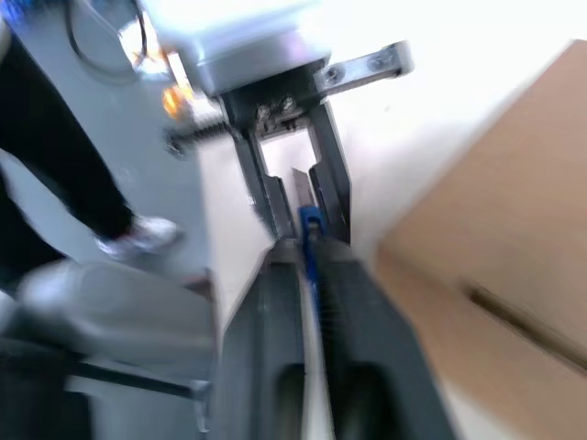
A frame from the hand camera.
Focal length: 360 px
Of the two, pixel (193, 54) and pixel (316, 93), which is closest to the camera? Pixel (193, 54)
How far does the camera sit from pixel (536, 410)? 4.3 inches
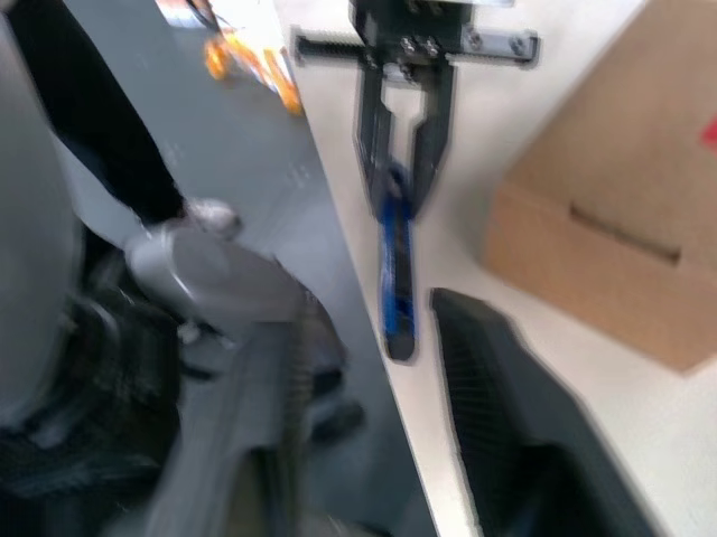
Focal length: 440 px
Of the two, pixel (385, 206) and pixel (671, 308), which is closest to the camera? Pixel (671, 308)
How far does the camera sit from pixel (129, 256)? 14.7 inches
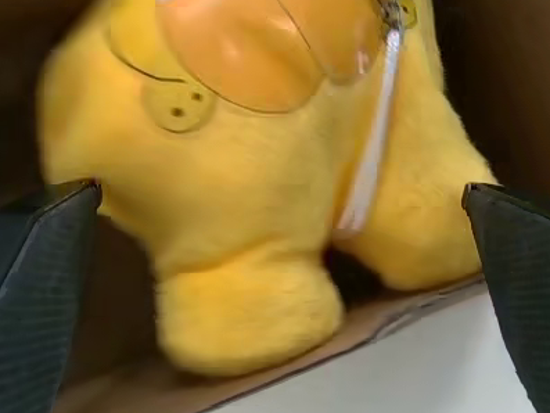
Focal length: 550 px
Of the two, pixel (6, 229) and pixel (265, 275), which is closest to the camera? Pixel (6, 229)
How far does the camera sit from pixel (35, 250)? 2.8 inches
